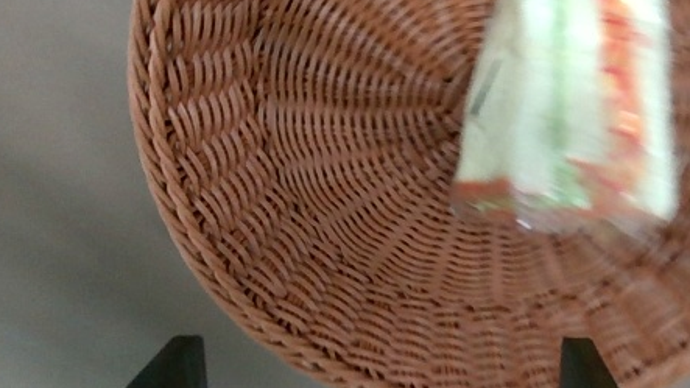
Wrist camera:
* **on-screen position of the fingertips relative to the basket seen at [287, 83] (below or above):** below
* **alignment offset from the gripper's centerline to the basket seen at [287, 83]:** 5.6 centimeters left; 6.4 centimeters up
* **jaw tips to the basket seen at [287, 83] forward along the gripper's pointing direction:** 13.5 centimeters
